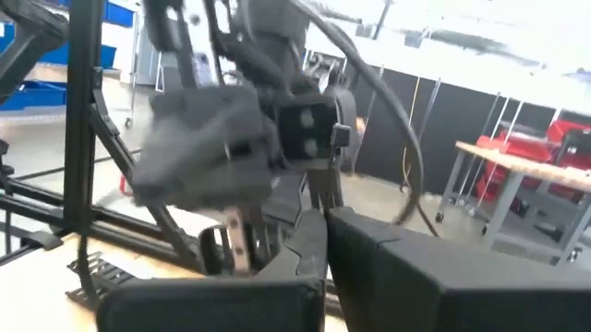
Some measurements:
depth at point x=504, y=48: 3.88 meters
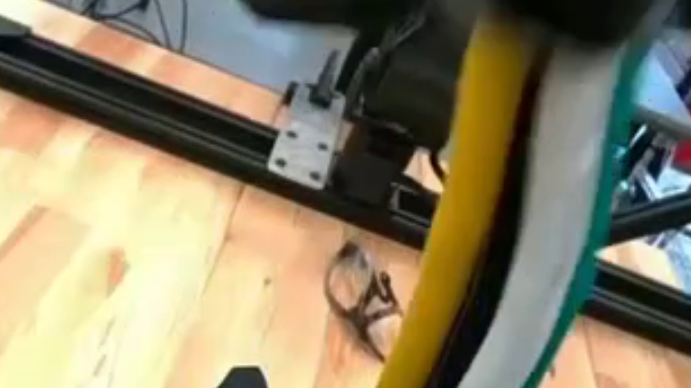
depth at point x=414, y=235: 0.63 meters
